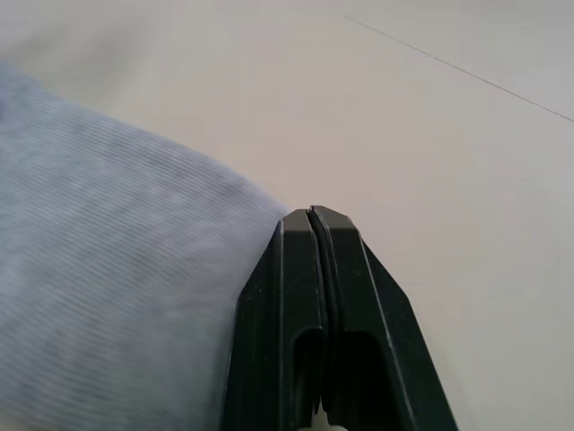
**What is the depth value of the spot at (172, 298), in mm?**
74

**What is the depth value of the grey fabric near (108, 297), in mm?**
71

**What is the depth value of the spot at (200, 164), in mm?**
97

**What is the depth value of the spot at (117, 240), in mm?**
79

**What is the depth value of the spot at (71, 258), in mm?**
75

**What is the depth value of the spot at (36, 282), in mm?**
71

